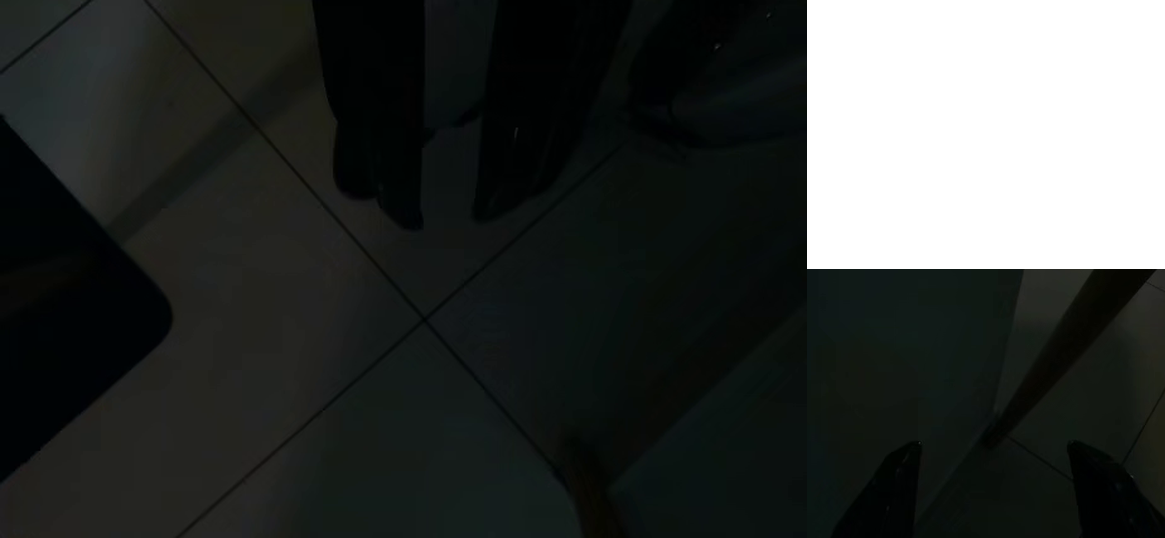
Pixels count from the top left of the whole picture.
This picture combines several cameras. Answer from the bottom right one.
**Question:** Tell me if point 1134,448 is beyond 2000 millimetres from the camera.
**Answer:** no

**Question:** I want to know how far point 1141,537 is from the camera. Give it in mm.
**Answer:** Around 69 millimetres.

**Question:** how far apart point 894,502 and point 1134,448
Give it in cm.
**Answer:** I get 71.5 centimetres.

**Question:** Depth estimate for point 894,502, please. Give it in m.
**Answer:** It's 0.079 metres away.

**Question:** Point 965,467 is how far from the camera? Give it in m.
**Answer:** Roughly 0.647 metres.

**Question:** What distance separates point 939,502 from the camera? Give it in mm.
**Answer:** Point 939,502 sits about 616 millimetres away.

